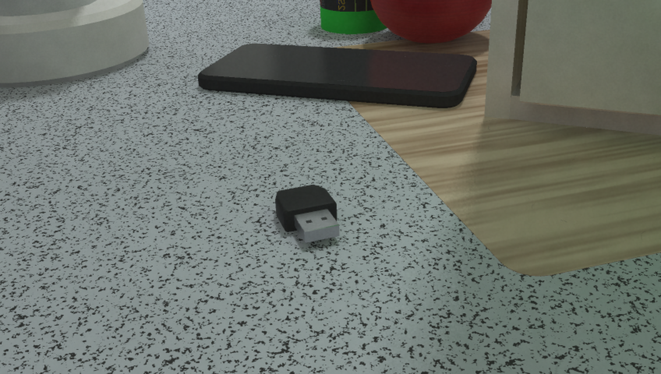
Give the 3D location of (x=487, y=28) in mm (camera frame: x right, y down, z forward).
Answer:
(106, -107, 476)

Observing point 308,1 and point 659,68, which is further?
point 308,1

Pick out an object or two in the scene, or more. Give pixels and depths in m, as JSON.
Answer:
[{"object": "plug", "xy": [308, 212], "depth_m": 0.238}]

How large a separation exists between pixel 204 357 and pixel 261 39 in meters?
0.322

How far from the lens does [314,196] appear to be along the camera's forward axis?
244 millimetres

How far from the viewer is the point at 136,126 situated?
33.4cm

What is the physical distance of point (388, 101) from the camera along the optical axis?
13.63 inches

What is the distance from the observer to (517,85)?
33.3cm

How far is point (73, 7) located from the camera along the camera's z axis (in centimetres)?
41.2

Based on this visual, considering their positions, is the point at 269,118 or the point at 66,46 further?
the point at 66,46

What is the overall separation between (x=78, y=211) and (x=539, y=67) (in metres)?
0.194

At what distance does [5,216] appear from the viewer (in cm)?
25.7

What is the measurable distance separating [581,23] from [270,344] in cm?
18.6

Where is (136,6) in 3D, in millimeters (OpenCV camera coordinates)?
(-118, -109, 427)

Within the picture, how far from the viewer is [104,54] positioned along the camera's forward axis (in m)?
0.406

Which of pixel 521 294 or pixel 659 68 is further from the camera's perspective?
pixel 659 68

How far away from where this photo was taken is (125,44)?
1.373 feet

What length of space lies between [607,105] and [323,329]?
0.563 feet
